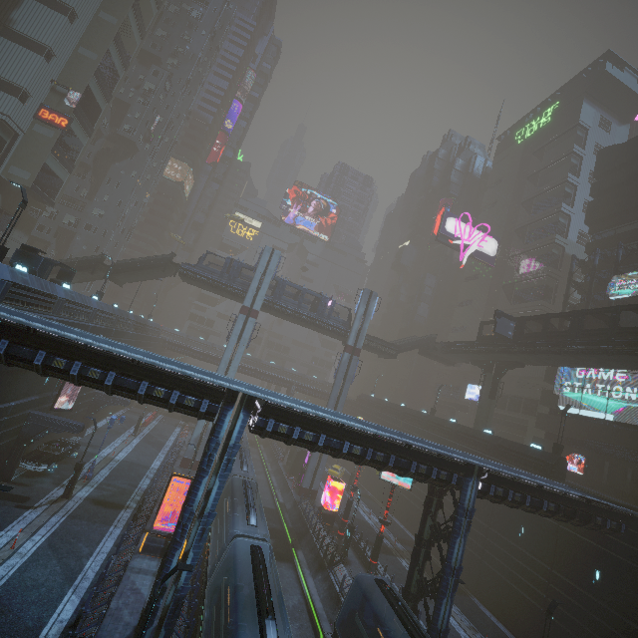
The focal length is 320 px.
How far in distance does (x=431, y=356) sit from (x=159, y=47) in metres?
74.0

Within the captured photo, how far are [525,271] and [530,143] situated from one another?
31.6 m

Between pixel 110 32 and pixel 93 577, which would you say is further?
pixel 110 32

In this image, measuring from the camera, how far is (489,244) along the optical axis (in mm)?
64375

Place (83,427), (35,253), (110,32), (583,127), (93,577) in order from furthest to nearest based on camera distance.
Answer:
(583,127), (110,32), (83,427), (35,253), (93,577)

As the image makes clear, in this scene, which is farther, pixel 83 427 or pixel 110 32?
pixel 110 32

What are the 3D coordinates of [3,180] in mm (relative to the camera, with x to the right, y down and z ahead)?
(-37615, -16460, 38031)

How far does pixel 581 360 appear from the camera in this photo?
30062mm

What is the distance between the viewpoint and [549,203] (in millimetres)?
57562

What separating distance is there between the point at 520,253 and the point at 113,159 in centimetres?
7634

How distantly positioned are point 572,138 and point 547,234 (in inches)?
771

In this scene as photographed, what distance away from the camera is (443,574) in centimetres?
1694

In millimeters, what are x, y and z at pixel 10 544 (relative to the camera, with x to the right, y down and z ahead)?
(-16760, 12265, 17328)

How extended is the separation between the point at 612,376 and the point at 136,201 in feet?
258

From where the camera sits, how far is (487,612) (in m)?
26.7

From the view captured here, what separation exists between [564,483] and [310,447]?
2256 cm

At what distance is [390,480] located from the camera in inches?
992

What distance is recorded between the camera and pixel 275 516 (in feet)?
110

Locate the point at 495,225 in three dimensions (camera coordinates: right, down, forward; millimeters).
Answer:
(37961, -19997, 68438)

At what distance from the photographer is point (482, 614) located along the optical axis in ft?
85.7

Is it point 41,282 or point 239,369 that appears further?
point 239,369

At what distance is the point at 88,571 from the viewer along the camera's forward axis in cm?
1731

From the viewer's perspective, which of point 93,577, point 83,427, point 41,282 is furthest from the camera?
point 83,427
